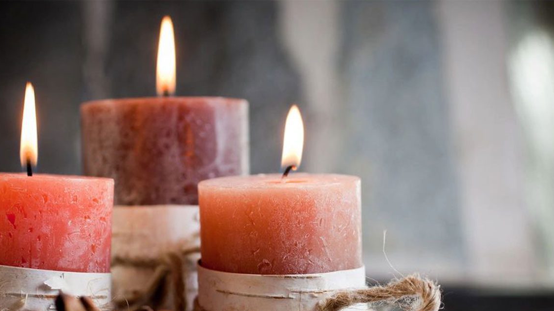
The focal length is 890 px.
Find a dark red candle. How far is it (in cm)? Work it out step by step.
Position in the image: (163, 145)
Opposite edges: (83, 150), (247, 140)
Apparent size = √((247 − 83)² + (150 − 140)²) = 164 px
Real size ≈ 8.1 cm
Depth = focal length × real size / apparent size = 890 × 8.1 / 164 = 44.0 cm
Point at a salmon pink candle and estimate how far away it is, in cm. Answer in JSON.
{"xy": [26, 234], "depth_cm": 35.1}
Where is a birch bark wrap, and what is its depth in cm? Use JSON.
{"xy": [15, 285], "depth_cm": 34.7}
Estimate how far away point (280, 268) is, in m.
0.357
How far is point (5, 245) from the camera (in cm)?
35.1
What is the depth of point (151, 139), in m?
0.433
